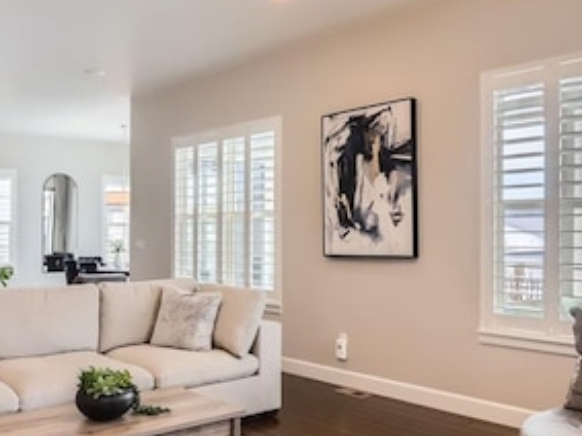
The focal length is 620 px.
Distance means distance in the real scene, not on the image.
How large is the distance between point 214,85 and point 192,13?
1.66 metres

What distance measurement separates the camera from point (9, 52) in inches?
221

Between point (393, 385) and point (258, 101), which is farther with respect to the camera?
point (258, 101)

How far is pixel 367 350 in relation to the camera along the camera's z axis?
5.00 meters

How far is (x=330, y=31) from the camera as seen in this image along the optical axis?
17.4 ft

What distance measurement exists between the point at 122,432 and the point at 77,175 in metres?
9.03

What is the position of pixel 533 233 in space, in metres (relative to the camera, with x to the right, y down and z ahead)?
(1.52, 0.11, 4.18)

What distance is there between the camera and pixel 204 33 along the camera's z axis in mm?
5256

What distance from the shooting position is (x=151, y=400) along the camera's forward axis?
2.94 meters

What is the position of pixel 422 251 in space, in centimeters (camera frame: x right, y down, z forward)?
(94, 25, 470)

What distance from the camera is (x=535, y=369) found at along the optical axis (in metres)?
4.09

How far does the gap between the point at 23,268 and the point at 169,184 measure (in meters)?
4.36

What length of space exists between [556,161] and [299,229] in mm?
2202

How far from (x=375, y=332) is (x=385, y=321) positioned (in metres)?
0.13

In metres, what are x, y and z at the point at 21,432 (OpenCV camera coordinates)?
(-1.07, 0.85, 2.34)

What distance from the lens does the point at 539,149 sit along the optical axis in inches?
164

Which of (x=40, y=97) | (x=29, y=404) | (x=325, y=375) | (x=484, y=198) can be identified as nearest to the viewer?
(x=29, y=404)

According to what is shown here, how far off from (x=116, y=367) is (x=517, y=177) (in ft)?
9.24

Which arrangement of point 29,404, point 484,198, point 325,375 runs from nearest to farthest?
point 29,404 < point 484,198 < point 325,375

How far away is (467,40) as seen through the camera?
451 cm

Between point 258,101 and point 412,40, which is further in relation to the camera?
point 258,101

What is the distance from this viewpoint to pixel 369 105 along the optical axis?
199 inches
